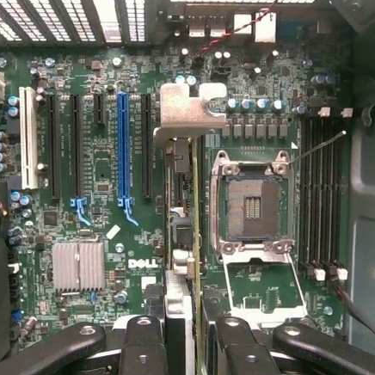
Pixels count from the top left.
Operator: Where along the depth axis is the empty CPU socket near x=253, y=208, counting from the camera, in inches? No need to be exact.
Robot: 12
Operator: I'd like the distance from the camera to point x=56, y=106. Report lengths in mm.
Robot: 287
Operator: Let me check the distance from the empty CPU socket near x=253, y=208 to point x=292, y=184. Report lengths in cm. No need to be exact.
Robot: 4
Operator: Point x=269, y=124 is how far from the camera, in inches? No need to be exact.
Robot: 12
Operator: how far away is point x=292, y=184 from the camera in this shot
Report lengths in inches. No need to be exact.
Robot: 12
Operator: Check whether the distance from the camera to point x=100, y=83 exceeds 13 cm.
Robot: yes
